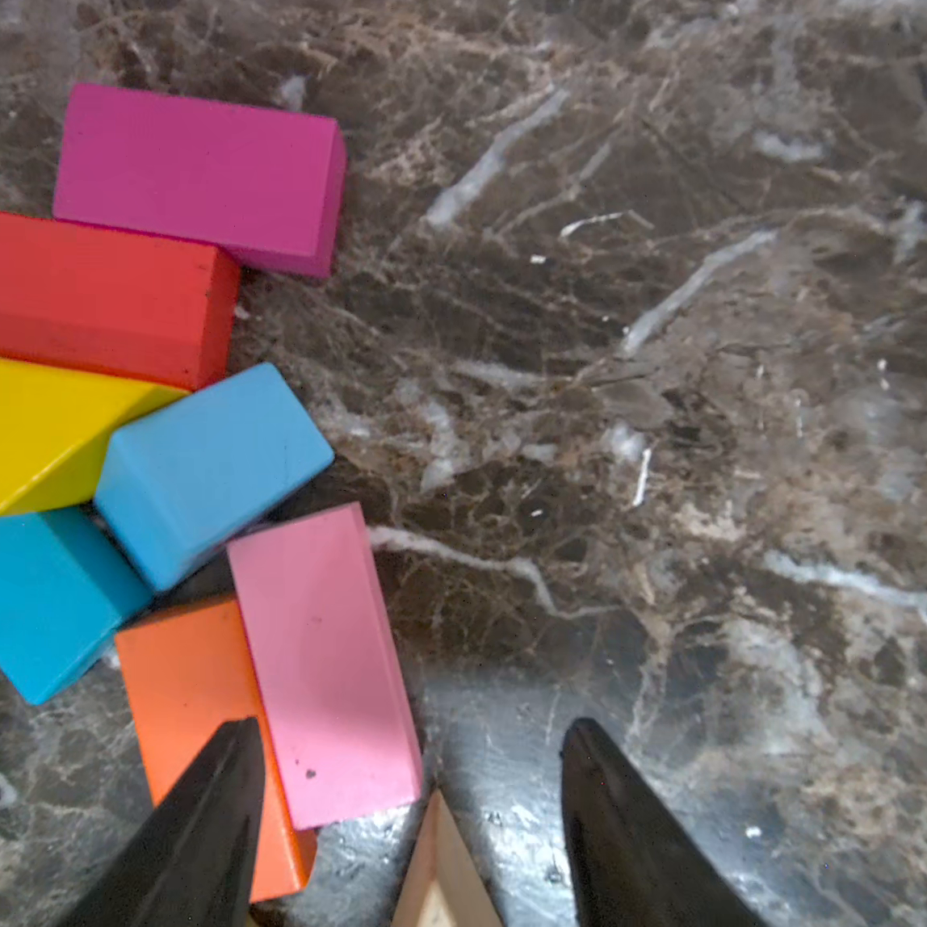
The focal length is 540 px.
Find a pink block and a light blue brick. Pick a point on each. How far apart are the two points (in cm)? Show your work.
Pink block: pixel (227, 174), depth ≈ 11.7 cm
Light blue brick: pixel (211, 460), depth ≈ 11.3 cm
Gap in the image plane ≈ 5.8 cm
Depth gap = 11.7 - 11.3 = 0.4 cm
Distance = √(gap in the image plane² + depth gap²) = √(5.8² + 0.4²) = 5.8 cm
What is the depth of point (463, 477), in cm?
12.8
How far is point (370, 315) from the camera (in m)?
0.129
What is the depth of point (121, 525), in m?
0.122
